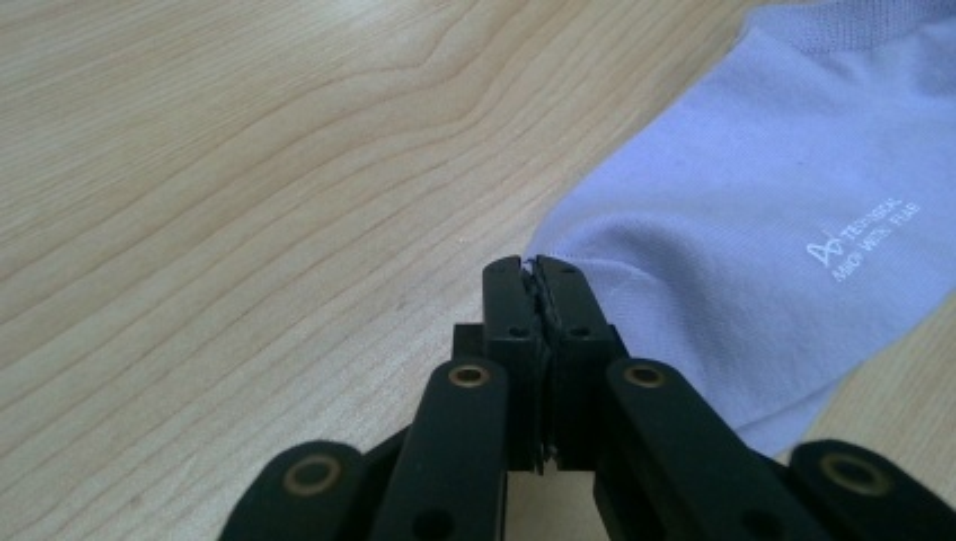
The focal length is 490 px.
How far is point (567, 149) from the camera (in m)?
0.15
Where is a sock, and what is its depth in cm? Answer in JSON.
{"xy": [754, 231], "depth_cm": 10.9}
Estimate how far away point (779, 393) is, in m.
0.10
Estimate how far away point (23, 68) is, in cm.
14.5
